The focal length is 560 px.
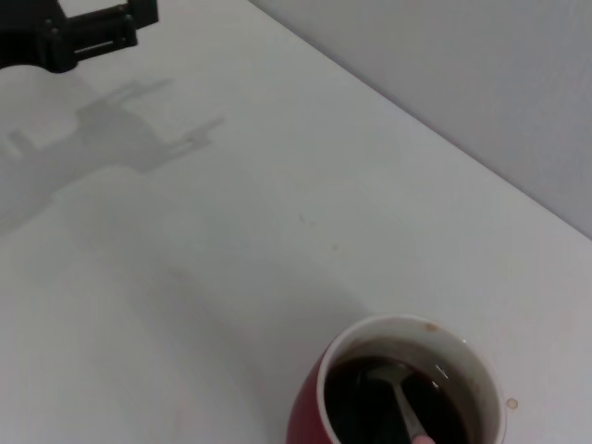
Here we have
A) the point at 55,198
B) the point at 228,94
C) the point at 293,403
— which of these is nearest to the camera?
the point at 293,403

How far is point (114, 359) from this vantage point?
31.5 cm

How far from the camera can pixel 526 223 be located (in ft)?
1.374

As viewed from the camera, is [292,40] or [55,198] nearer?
[55,198]

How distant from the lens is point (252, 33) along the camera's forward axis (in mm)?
534

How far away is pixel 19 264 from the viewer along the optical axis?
346mm

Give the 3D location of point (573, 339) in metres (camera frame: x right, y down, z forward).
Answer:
(0.172, 0.074, 0.360)

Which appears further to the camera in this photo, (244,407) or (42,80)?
(42,80)

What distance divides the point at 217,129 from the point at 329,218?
121mm

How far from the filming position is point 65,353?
1.028ft

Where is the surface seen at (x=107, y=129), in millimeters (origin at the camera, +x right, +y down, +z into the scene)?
(-148, -72, 430)

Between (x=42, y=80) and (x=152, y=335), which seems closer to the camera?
(x=152, y=335)

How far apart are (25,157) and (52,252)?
0.089 meters

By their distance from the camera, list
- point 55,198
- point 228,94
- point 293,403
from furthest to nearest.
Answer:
point 228,94 > point 55,198 > point 293,403

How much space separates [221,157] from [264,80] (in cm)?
10.4

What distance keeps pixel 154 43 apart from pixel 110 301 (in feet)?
0.882

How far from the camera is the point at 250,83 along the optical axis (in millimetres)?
486

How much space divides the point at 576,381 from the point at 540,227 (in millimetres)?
121

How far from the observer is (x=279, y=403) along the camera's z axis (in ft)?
1.013

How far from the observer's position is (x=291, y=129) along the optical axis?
0.455 meters

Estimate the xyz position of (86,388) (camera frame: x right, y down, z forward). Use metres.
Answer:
(-0.115, 0.088, 0.303)

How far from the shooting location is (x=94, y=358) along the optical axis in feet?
1.029

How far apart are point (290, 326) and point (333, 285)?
0.138 feet
